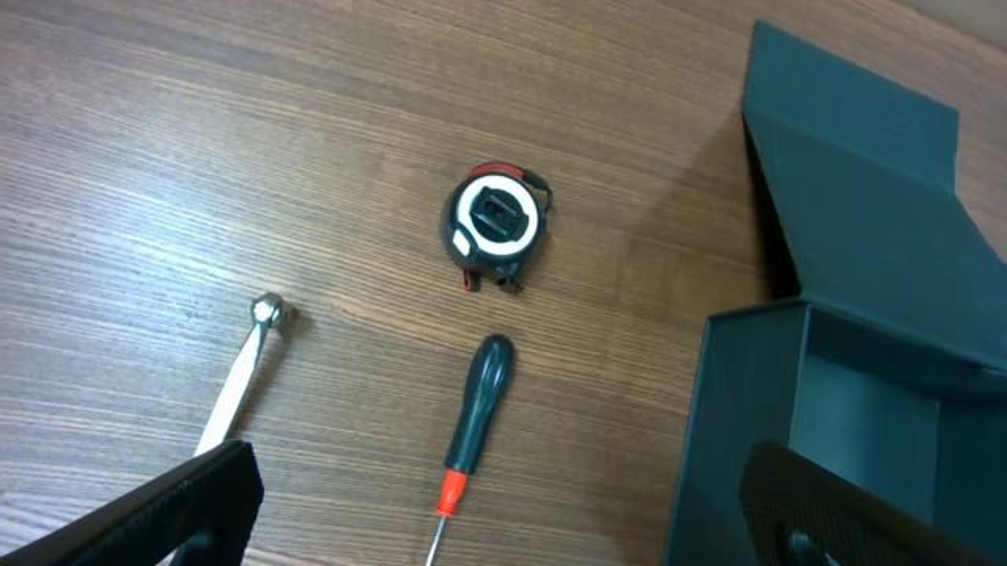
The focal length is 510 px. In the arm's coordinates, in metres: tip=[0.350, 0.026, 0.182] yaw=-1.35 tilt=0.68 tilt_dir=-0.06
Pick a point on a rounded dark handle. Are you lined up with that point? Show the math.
Rounded dark handle: at (491, 370)
Where the gripper would land if lowered straight down: (423, 411)
Offset right in the picture ≈ 0.035 m
Offset up in the picture ≈ 0.023 m
Picture right, in the arm's axes = (cos(yaw), sin(yaw)) = (cos(-1.35), sin(-1.35)) = (0.219, -0.976)
Picture up, in the arm's axes = (-sin(yaw), cos(yaw)) = (0.976, 0.219)
Move = offset right × picture right + offset up × picture up = 0.035 × (0.219, -0.976) + 0.023 × (0.976, 0.219) = (0.030, -0.029) m
Target = tip + move = (0.350, 0.026) + (0.030, -0.029) = (0.380, -0.003) m
Distance to move = √(0.030² + (-0.029)²) = 0.042 m
Lined up (within 0.02 m)? 0.042 ≥ 0.02, so no
